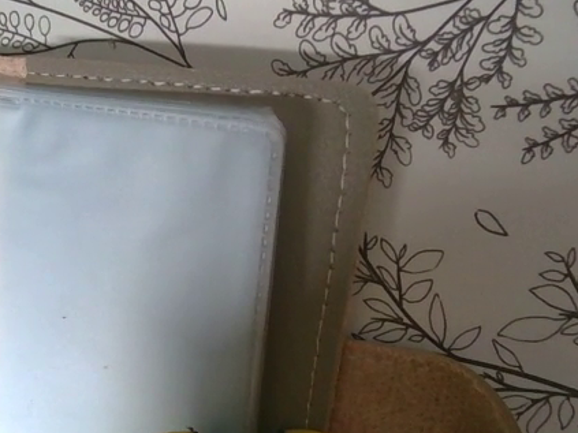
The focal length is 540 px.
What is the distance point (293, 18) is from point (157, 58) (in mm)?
24

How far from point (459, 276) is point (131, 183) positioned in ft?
0.18

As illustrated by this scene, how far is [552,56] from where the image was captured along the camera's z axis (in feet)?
0.27

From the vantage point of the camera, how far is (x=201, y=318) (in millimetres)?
85

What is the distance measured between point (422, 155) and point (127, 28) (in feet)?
0.18

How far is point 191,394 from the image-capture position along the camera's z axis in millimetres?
88

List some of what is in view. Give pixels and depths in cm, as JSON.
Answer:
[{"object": "card holder", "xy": [319, 264], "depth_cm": 8.4}]

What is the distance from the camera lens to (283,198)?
82 mm

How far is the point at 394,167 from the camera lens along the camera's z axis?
0.09 metres

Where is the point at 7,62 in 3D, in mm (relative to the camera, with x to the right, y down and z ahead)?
(-51, -28, 94)

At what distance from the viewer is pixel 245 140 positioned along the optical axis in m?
0.08

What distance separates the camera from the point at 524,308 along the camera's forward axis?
0.282 feet

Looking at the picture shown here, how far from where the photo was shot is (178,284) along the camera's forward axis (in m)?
0.09

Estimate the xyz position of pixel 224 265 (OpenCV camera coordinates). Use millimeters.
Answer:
(-10, 8, 83)

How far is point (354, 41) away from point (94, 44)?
45 mm
